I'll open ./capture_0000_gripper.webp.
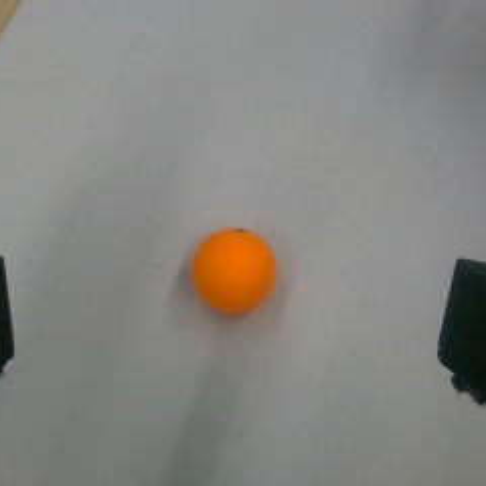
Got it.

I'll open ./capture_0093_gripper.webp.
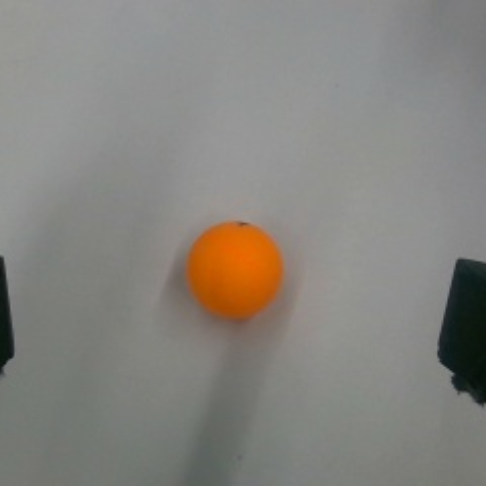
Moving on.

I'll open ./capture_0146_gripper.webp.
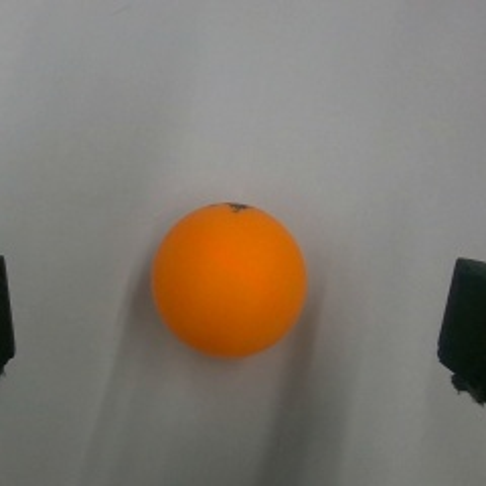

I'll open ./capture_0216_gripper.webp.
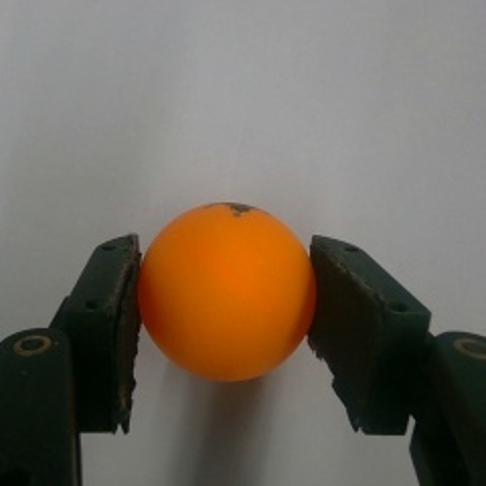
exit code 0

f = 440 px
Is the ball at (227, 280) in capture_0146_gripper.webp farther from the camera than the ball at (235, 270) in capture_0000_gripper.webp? no
